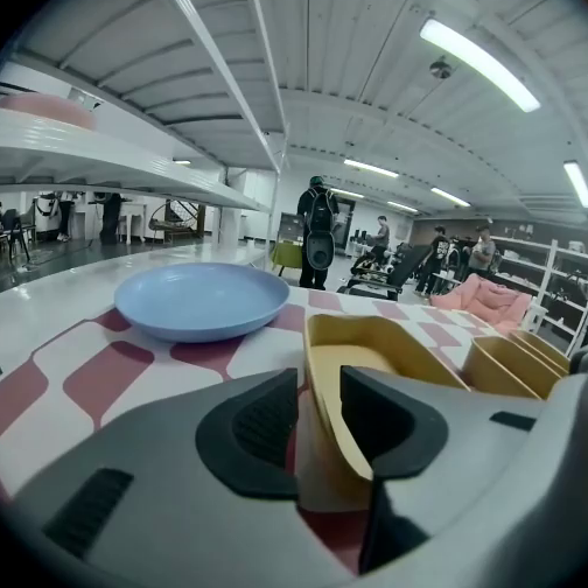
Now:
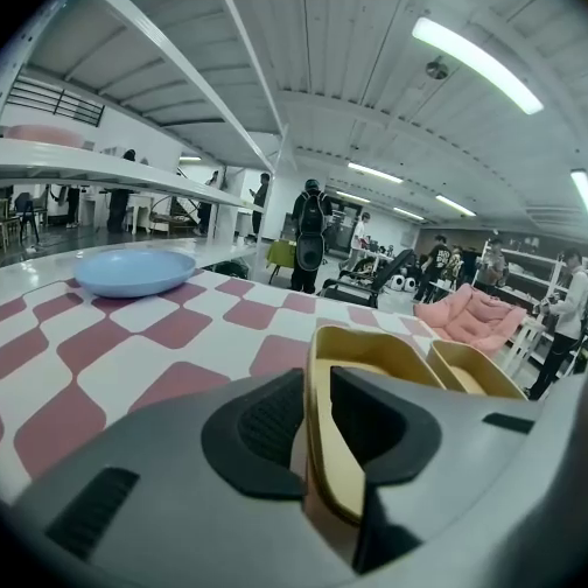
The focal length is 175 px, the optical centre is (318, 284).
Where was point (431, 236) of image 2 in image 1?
[425, 227]
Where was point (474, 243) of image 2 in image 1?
[469, 232]
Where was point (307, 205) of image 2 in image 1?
[316, 204]
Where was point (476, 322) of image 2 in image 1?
[486, 310]
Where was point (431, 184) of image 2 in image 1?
[425, 177]
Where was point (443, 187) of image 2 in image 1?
[438, 179]
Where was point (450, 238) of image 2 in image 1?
[447, 229]
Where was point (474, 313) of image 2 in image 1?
[483, 301]
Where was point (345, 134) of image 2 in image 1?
[341, 131]
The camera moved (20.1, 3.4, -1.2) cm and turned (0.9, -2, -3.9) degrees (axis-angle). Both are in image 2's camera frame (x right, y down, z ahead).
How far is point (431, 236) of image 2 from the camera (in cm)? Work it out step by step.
Same point in image 1: (425, 227)
Lens distortion: too large to triangulate
Depth by eye ≈ 523.1 cm
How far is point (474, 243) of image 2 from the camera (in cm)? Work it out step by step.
Same point in image 1: (469, 232)
Lens distortion: too large to triangulate
Depth by eye ≈ 394.3 cm
